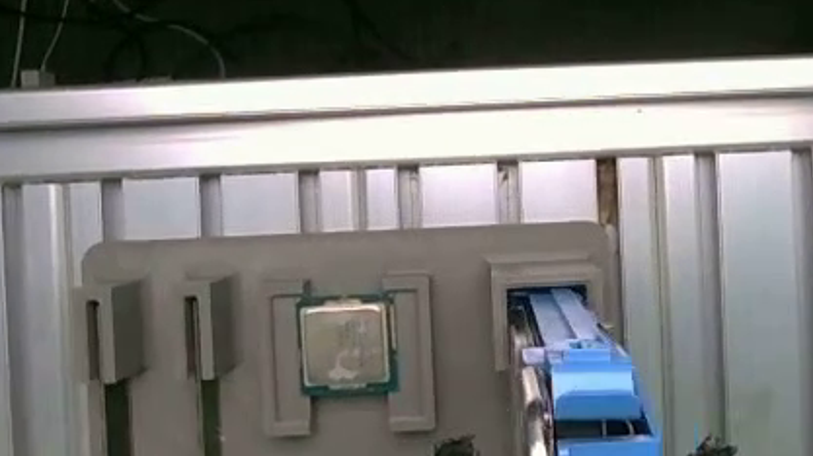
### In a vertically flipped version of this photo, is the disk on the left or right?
Right.

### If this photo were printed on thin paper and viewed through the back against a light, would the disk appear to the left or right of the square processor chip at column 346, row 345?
Left.

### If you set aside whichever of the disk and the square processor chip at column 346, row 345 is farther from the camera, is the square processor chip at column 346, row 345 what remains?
No.

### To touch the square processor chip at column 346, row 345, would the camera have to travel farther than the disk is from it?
Yes.

